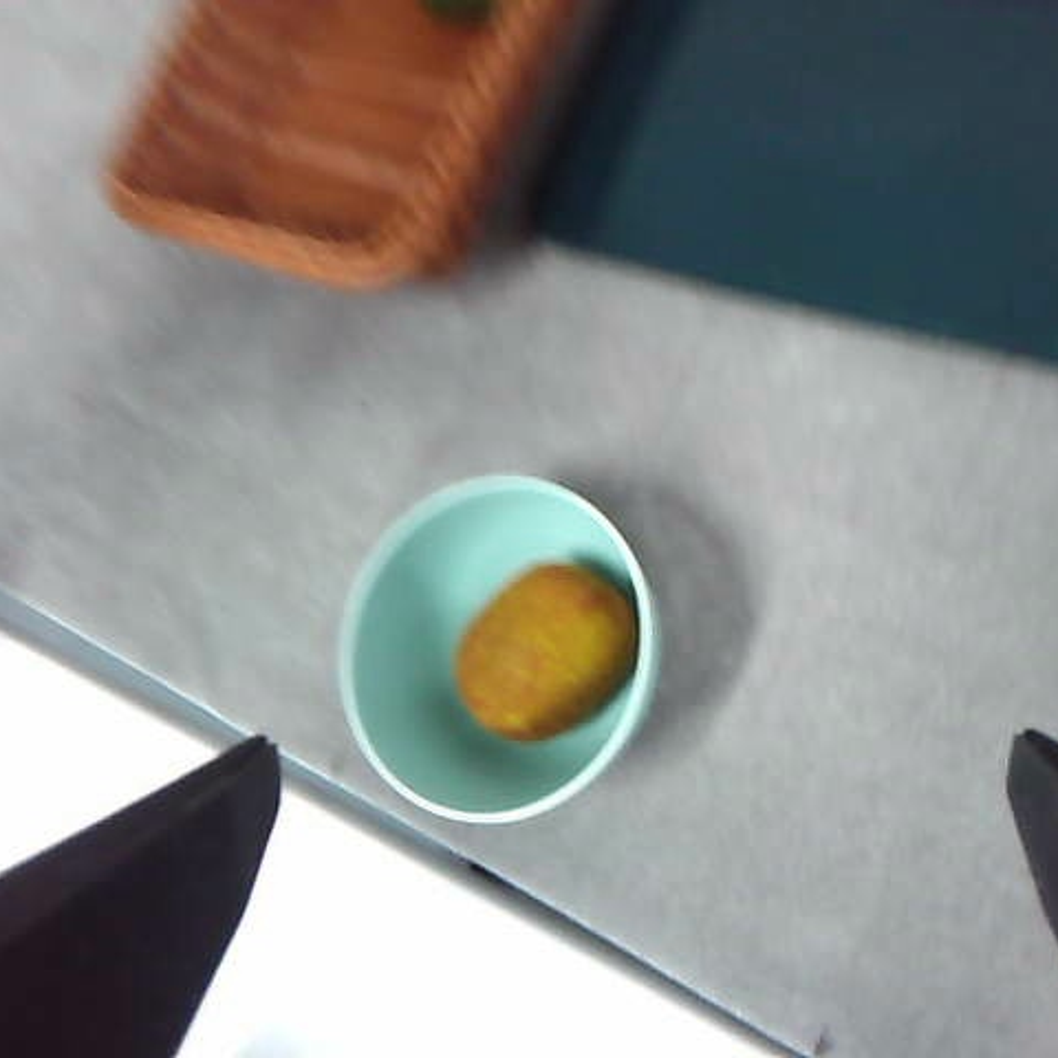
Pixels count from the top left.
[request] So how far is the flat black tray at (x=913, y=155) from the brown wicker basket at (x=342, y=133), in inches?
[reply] 10.8 inches
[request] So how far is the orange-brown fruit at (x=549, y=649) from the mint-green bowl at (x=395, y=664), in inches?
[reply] 2.7 inches
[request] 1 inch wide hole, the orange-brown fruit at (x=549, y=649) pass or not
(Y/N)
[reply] N
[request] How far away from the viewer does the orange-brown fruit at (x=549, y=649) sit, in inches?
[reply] 13.7 inches
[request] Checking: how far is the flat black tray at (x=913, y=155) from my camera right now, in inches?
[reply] 15.3 inches
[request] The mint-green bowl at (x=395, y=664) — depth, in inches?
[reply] 14.8 inches
